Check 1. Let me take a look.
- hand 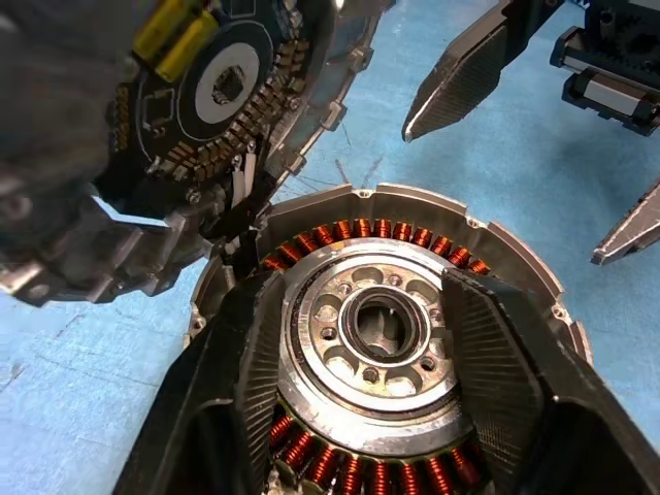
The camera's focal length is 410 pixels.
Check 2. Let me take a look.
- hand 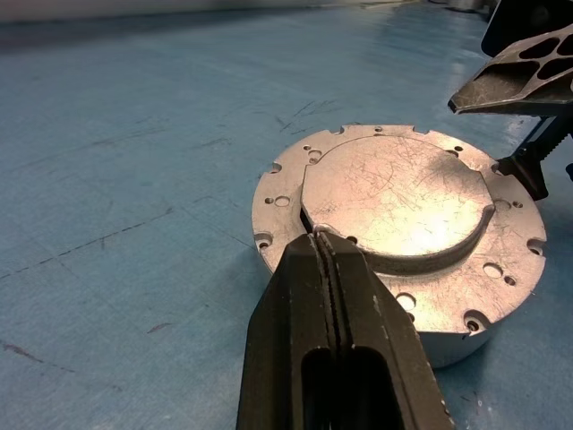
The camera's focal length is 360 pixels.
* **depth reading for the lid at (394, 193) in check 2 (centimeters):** 11.8
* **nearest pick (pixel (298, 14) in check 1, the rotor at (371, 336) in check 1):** pixel (298, 14) in check 1
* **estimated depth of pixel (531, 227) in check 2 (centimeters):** 11.3
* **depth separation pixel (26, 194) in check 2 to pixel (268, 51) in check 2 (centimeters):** 27.2
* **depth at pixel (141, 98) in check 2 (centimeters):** 28.4
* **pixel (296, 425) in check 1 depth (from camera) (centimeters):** 8.7
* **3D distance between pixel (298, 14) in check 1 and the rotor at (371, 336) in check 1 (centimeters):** 7.7
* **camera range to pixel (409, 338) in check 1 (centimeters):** 10.0
